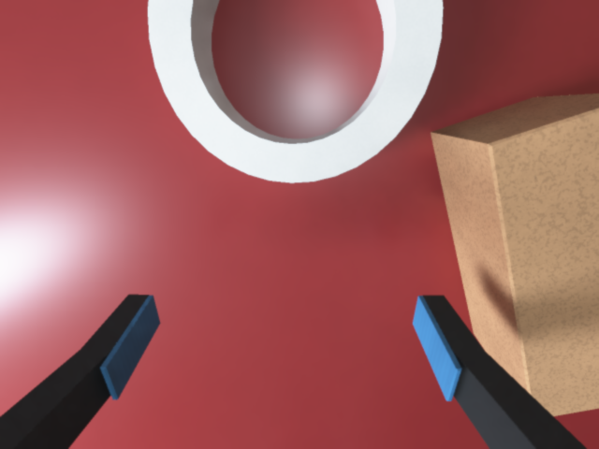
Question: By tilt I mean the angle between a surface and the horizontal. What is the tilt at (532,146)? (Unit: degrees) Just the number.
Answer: 0

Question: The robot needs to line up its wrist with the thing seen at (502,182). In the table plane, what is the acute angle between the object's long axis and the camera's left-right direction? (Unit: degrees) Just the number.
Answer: 71

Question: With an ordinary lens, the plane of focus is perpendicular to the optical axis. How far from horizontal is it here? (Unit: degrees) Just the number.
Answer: 20

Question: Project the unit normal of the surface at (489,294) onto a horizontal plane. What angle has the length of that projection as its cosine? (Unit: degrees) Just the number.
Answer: 0

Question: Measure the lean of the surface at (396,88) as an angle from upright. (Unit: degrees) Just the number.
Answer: 90

